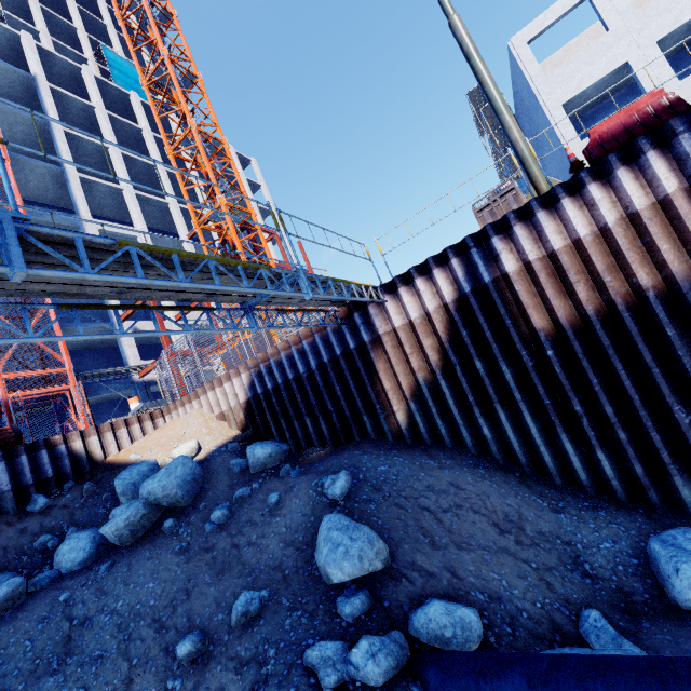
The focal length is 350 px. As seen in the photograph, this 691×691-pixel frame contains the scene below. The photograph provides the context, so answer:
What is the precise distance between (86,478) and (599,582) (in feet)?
46.4

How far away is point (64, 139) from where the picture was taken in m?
25.0

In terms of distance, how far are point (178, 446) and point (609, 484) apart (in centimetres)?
1194

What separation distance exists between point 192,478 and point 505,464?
8.29 meters

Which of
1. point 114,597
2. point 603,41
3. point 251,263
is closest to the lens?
point 251,263

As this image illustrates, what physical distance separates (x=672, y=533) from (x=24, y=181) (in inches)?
1424

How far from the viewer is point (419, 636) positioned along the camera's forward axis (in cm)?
505

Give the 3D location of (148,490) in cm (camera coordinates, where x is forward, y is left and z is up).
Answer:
(888, 507, -373)

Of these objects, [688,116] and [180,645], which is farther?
[688,116]

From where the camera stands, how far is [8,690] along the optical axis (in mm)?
5848

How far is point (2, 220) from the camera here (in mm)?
2717

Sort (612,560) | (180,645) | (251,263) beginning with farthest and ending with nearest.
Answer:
1. (612,560)
2. (180,645)
3. (251,263)

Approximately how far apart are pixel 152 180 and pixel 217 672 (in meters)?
38.8

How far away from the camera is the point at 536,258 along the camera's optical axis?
7648 mm

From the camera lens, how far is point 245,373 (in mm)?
12273

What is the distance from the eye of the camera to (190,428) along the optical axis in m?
12.7

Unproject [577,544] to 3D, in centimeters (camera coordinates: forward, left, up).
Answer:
(657, -440, -379)

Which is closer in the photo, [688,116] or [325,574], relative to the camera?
[325,574]

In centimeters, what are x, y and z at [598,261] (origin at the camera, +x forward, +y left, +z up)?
(710, -520, 172)

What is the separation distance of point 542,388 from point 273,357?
7824 millimetres

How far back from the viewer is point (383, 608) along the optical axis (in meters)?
5.51

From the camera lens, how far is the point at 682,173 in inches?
256

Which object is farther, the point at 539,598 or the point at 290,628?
the point at 539,598
